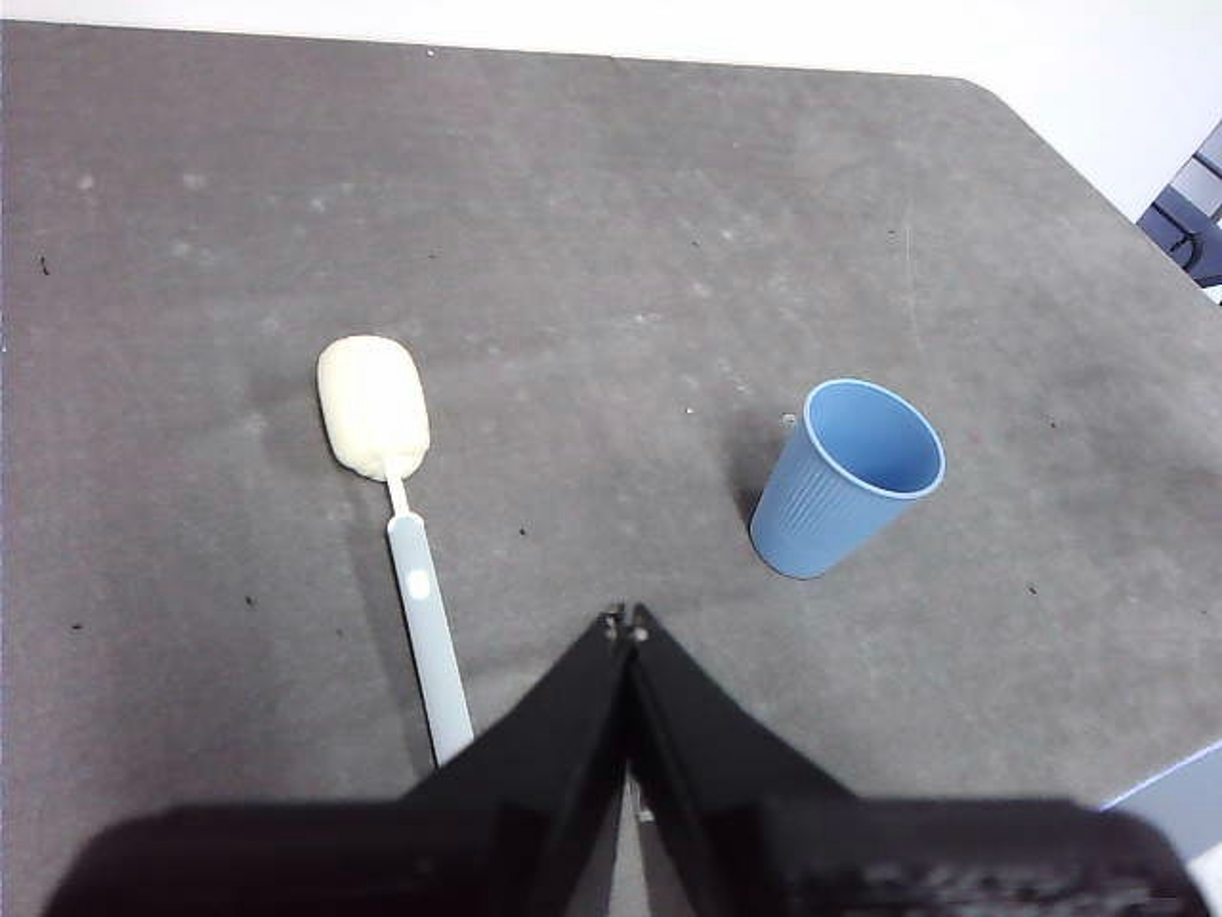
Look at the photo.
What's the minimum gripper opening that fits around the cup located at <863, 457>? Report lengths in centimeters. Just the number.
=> 7.3
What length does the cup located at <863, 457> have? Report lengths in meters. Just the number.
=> 0.118
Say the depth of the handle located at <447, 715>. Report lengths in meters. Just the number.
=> 0.407
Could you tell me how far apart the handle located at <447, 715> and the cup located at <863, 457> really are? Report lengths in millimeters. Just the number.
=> 276
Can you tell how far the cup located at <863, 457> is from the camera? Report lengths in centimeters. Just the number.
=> 51.3
